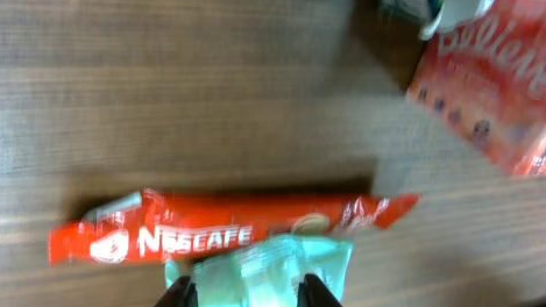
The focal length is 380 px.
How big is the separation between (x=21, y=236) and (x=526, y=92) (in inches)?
6.73

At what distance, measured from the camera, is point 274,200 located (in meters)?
0.159

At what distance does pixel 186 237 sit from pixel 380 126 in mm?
92

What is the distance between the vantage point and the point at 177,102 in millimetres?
121

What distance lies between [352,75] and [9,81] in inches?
4.31

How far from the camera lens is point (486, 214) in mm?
247

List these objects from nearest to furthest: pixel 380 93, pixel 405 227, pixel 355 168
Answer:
pixel 380 93
pixel 355 168
pixel 405 227

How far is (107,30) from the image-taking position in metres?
0.101

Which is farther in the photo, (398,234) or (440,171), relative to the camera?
(398,234)

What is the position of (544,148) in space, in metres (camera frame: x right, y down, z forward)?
(0.081, -0.002, 0.117)

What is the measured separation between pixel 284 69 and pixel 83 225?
89 millimetres

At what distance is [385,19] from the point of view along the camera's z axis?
0.433ft

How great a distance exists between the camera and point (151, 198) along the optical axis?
13.7 centimetres

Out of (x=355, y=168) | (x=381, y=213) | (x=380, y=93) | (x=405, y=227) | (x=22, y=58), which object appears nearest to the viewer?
(x=22, y=58)

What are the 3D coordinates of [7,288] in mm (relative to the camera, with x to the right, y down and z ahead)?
(-104, 53, 140)

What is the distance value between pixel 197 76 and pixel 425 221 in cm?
16.7

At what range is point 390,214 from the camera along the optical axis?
7.90 inches

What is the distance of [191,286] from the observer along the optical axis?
0.086m

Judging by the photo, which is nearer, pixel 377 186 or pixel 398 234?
pixel 377 186

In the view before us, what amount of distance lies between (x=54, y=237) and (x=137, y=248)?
30 millimetres

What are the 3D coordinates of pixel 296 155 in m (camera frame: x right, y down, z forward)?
(0.009, 0.001, 0.155)

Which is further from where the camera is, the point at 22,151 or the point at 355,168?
the point at 355,168

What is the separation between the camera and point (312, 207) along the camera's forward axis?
16.2 cm
